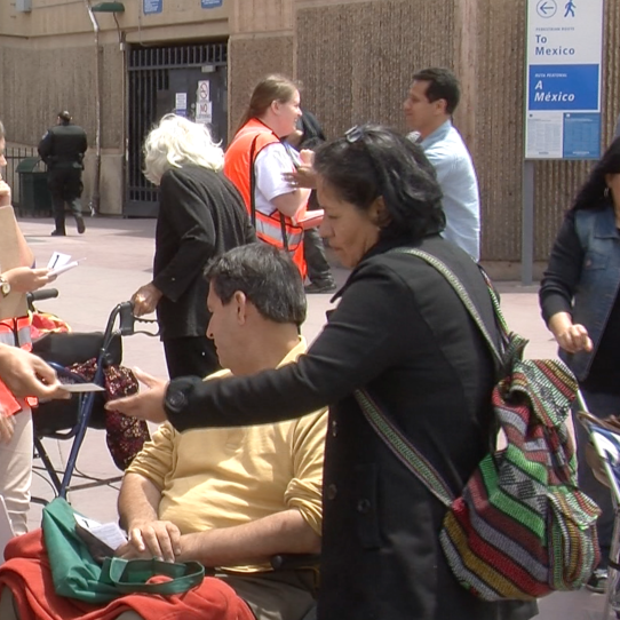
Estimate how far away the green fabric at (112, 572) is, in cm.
310.7
